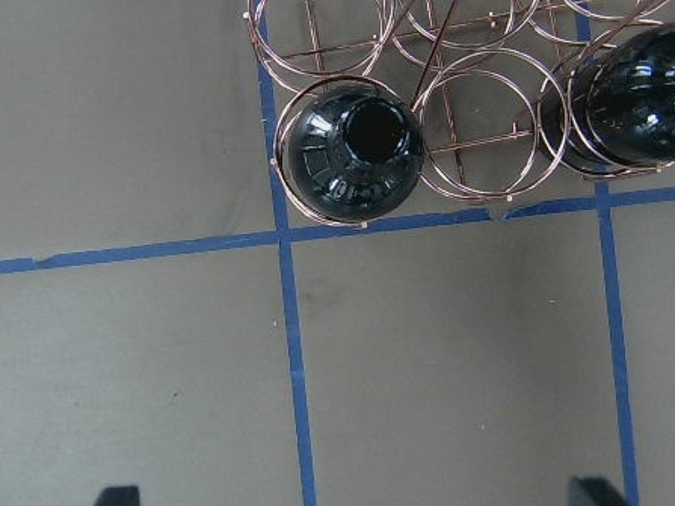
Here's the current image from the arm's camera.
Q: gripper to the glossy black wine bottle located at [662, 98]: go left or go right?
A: right
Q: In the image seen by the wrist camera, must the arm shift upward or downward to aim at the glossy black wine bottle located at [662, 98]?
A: up
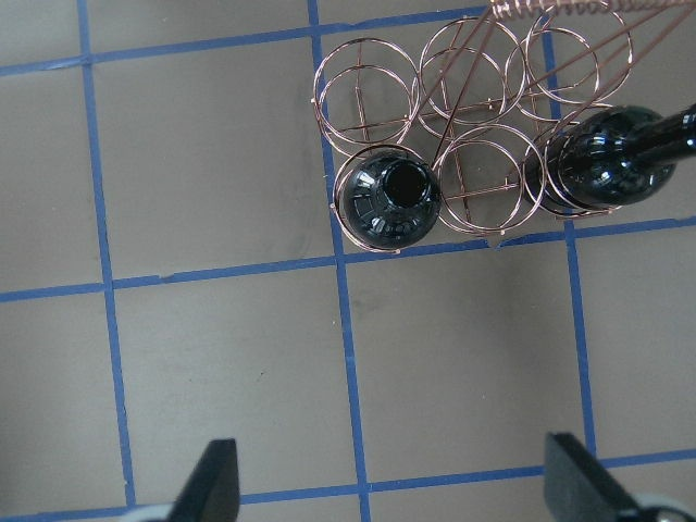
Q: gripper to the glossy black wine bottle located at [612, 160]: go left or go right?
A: right
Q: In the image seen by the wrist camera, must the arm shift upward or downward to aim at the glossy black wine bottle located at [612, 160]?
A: up
